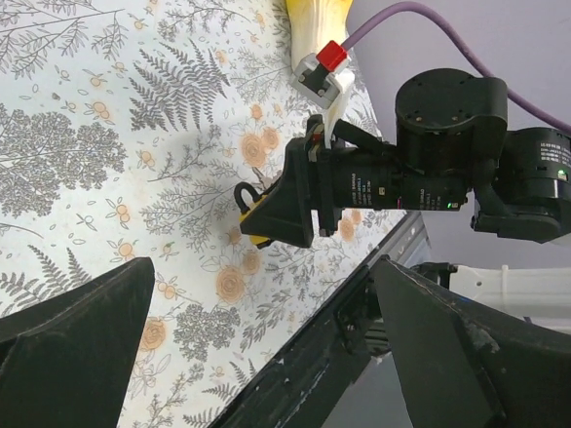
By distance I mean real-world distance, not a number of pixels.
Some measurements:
straight-line distance the point at (312, 162) to the point at (346, 151): 1.4in
the point at (28, 340) depth from viewpoint: 2.8in
the point at (312, 162) camera depth: 12.6in
